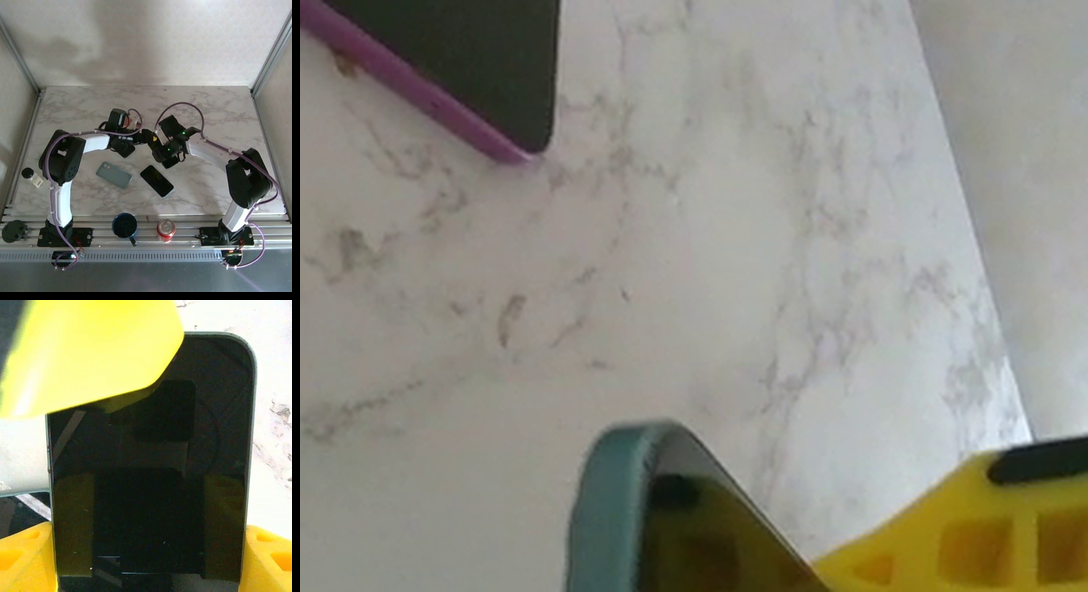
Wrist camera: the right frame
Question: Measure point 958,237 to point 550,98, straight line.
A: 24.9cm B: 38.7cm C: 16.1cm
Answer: B

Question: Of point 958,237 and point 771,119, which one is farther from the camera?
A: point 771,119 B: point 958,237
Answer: B

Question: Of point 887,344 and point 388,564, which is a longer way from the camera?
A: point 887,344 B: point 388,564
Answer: A

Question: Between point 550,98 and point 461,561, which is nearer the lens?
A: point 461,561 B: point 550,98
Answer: A

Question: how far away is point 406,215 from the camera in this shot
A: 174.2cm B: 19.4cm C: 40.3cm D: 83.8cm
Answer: B

